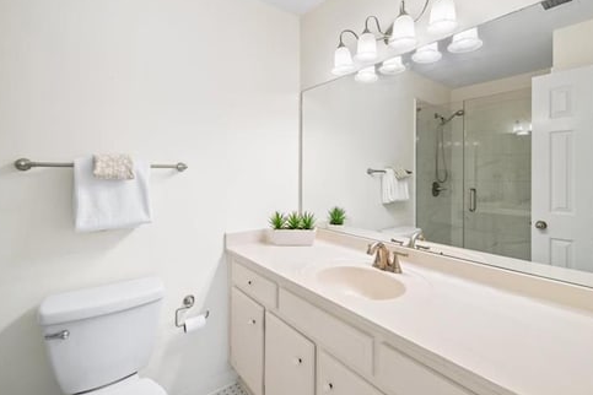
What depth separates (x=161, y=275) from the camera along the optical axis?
160 cm

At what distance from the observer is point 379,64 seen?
5.15ft

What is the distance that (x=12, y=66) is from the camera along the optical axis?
4.03ft

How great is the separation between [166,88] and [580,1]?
1776 mm

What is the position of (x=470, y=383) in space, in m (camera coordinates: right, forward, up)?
(0.40, 0.67, -0.42)

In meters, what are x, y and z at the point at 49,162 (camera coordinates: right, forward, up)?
(-1.04, 1.31, 0.16)

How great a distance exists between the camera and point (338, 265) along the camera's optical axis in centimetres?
145

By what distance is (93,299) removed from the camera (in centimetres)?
130

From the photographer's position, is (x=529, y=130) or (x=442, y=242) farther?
(x=442, y=242)

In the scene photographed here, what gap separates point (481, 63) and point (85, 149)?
1798 millimetres

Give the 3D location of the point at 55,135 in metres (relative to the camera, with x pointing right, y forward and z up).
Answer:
(-1.03, 1.32, 0.28)

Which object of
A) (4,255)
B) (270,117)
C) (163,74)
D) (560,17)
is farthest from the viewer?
(270,117)

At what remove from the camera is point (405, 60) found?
4.72 ft

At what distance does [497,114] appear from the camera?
3.67ft

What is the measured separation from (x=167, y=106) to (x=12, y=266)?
93cm

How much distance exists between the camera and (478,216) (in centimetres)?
122

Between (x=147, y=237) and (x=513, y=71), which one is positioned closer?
(x=513, y=71)

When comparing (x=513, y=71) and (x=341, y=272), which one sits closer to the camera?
(x=513, y=71)

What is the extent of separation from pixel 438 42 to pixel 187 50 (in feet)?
4.30

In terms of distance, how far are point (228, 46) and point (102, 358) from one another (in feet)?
5.47

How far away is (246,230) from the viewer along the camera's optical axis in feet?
6.20

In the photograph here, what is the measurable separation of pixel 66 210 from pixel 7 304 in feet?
1.34

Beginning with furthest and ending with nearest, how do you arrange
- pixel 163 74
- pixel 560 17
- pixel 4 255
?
pixel 163 74 → pixel 4 255 → pixel 560 17
